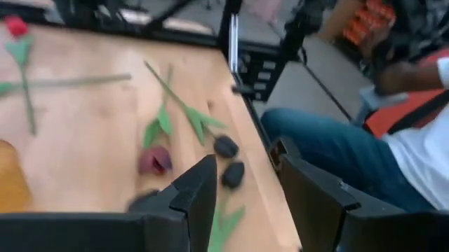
- side offset the leaf seen at (153, 128) (inches): 5 left
- fingertips to the green stem seen at (165, 87) (inches): 17
